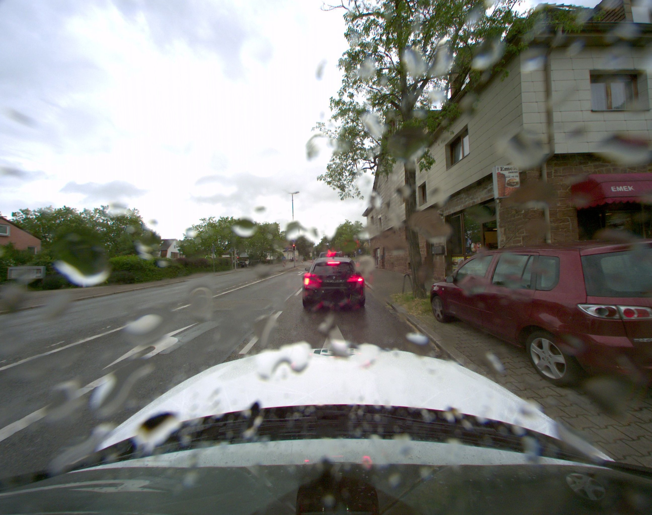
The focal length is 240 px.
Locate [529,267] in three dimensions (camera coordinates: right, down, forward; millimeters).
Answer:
(2428, 144, 2972)

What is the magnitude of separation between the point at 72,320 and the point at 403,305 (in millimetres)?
9131

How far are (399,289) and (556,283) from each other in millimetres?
7222

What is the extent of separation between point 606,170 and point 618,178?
0.94 meters

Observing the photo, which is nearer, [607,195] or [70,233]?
[607,195]

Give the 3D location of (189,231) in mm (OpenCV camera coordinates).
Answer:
(-32451, -5494, 56244)

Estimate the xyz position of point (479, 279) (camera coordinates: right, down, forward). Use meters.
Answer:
(2.41, 0.37, 3.95)

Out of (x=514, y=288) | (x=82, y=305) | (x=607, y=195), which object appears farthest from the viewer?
(x=82, y=305)

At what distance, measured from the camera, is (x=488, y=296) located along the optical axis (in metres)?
3.53

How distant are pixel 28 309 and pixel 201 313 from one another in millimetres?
8511

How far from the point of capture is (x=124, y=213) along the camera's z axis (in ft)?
177

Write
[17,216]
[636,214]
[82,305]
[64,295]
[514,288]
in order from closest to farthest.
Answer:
1. [514,288]
2. [636,214]
3. [82,305]
4. [64,295]
5. [17,216]

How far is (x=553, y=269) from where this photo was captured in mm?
2699

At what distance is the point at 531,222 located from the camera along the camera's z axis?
6569 millimetres

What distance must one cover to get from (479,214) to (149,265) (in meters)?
23.2

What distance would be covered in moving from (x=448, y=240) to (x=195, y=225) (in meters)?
58.0

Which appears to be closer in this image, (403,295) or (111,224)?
(403,295)

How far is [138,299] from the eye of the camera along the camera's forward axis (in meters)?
10.1

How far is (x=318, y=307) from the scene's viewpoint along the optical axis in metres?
6.63

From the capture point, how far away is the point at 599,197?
5.94 metres

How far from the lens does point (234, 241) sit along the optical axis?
56635 mm

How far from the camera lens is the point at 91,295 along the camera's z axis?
484 inches

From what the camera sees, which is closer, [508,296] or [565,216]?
[508,296]
